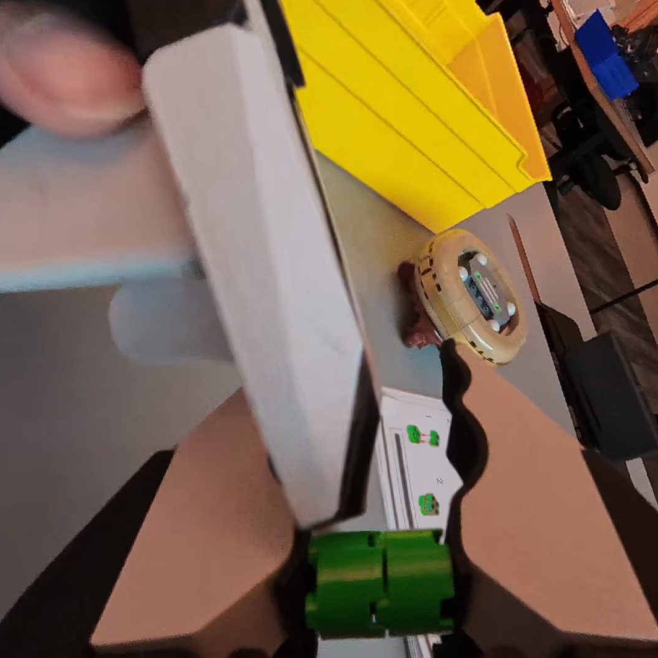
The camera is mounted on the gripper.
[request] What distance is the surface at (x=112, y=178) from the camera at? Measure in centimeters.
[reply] 8.3 centimeters
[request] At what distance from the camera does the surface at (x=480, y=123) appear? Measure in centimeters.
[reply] 33.4 centimeters
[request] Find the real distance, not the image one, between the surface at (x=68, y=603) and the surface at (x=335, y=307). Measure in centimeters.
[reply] 5.4 centimeters
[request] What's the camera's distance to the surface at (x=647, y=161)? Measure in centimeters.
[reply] 226.1 centimeters
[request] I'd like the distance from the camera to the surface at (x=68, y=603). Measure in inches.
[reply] 2.6 inches
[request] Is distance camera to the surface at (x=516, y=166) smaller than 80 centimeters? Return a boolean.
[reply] true
